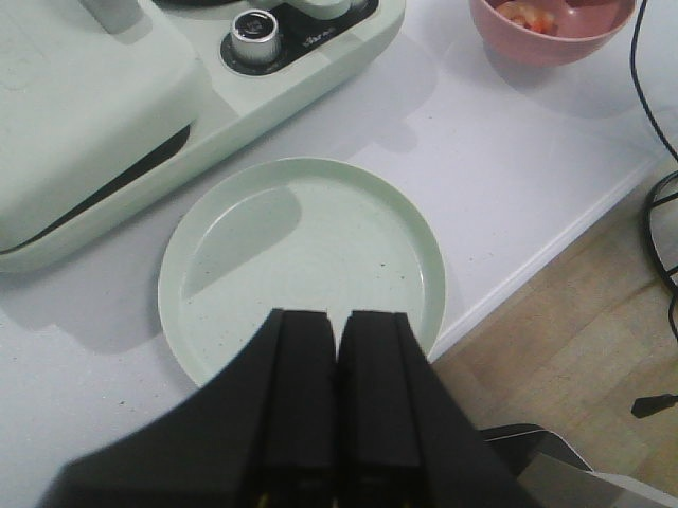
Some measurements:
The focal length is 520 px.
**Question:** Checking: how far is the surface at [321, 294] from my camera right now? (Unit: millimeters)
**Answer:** 346 mm.

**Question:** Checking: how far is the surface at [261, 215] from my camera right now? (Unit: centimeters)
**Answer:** 36.8 cm.

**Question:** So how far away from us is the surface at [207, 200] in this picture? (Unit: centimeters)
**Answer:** 35.4 cm.

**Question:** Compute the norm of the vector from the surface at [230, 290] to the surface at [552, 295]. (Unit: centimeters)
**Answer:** 106.3 cm.

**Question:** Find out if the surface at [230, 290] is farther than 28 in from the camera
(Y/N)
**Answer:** N.

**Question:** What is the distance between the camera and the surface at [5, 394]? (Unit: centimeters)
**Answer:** 31.1 cm.

